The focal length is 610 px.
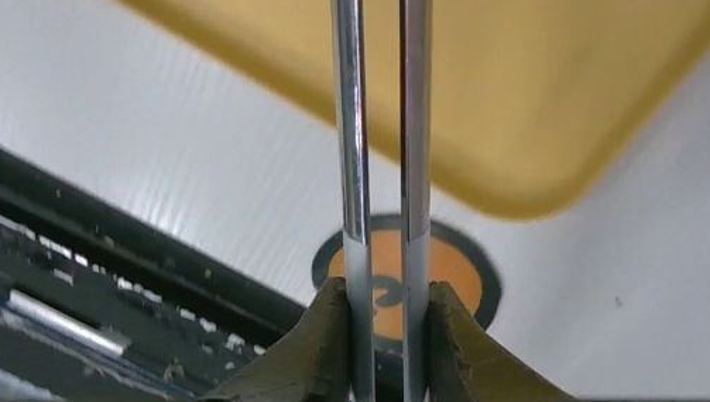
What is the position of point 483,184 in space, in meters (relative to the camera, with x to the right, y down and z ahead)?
(0.056, -0.007, 0.260)

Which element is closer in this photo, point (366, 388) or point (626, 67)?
point (366, 388)

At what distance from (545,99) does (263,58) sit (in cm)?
11.5

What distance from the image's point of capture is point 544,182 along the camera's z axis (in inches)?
10.01

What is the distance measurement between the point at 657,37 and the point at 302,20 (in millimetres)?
134

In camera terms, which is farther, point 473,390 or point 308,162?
point 308,162

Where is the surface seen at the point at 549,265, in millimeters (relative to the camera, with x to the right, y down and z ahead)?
(90, 30, 275)

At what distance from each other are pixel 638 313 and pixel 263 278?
0.18 metres

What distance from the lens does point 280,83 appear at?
0.25 meters

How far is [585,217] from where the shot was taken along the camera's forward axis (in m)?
0.26

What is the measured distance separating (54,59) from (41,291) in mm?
139

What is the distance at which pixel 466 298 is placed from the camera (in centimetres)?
29.3

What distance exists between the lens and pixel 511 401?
0.242 feet

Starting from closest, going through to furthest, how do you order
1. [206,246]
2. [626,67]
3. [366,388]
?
1. [366,388]
2. [626,67]
3. [206,246]

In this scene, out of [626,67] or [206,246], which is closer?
[626,67]

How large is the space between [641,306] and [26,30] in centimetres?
30.2

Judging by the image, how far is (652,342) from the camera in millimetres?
283

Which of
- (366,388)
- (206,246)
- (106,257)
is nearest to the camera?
(366,388)

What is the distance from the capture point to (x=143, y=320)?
0.34 metres

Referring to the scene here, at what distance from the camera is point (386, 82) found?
25.0 centimetres

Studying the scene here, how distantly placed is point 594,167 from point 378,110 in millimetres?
91

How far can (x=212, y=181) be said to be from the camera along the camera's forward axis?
0.29 metres

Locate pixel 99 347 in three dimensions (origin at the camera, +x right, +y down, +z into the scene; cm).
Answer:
(-14.7, 8.5, 36.0)
